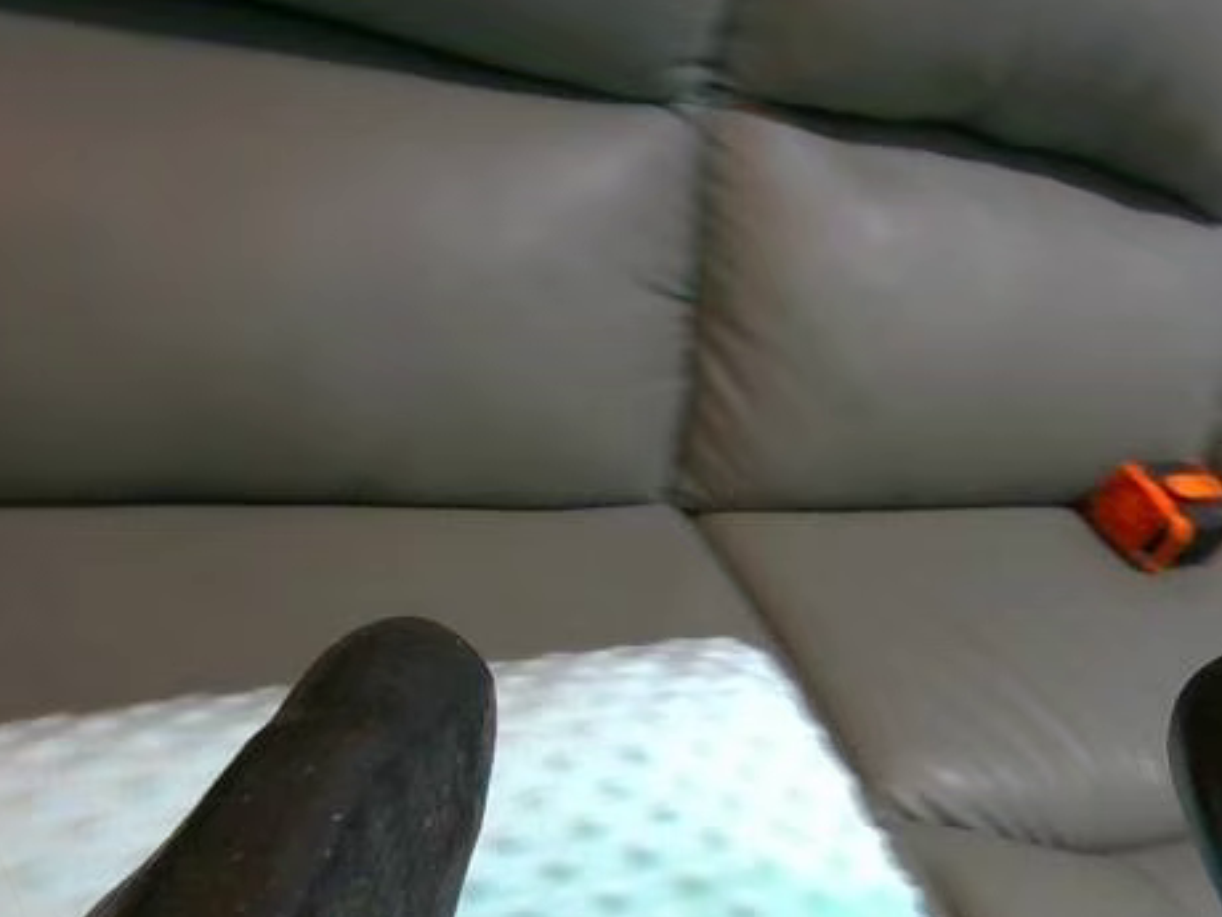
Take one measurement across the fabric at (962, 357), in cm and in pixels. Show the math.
Real size ≈ 28.8 cm
Endpoints: (948, 504), (982, 149)
Apparent size = √((982 − 948)² + (504 − 149)²) = 357 px
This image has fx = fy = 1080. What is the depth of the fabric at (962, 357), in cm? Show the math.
Distance from the camera = focal length × real size / apparent size = 1080 × 28.8 / 357 = 87.1 cm
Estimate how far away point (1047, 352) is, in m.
0.903
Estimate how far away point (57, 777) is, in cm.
35.2
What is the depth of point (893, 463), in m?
0.880
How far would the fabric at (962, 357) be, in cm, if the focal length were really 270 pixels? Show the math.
Distance from the camera = focal length × real size / apparent size = 270 × 28.8 / 357 = 21.8 cm
